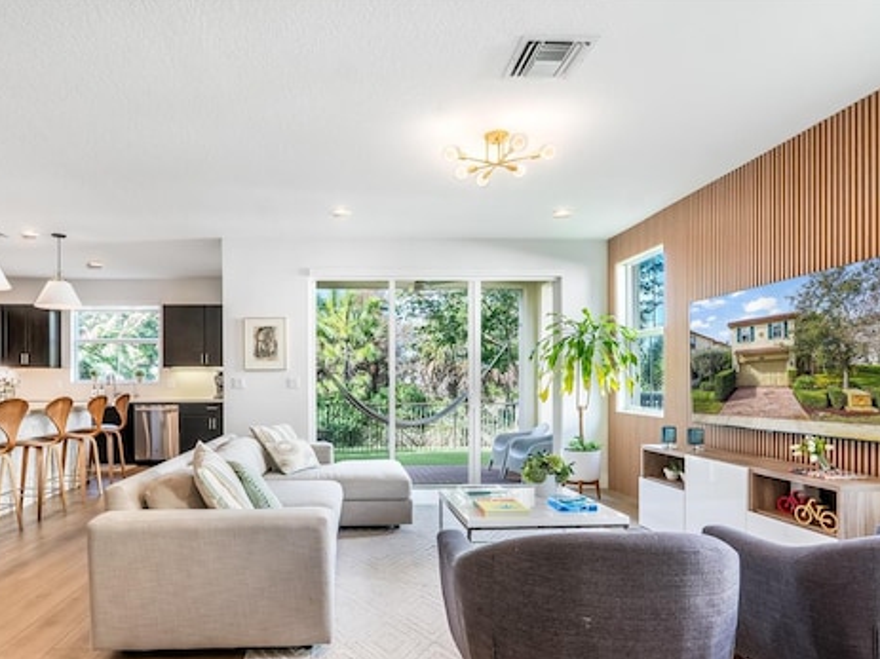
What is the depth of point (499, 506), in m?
3.246
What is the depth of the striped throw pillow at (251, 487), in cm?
295.3
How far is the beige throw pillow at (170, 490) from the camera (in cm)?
274.6
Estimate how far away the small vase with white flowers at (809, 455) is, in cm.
333.4
